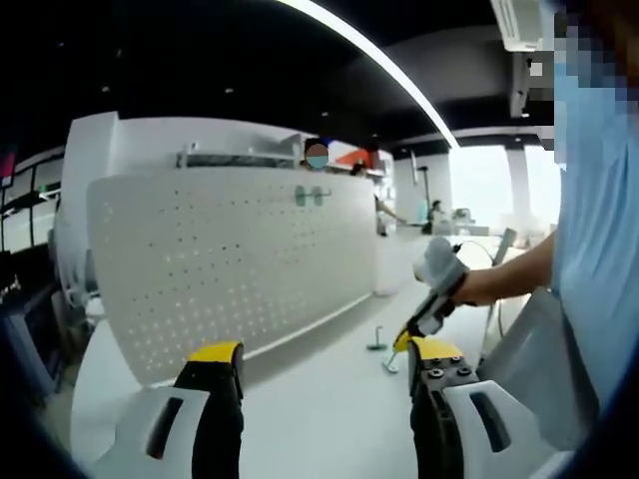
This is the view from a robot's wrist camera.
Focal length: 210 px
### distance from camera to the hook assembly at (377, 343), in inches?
15.5 inches.

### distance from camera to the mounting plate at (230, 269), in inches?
13.8 inches.

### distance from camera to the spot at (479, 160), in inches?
153.1 inches.

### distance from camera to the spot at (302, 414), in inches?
9.2 inches.

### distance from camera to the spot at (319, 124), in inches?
132.6 inches.

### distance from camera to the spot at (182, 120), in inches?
79.2 inches.

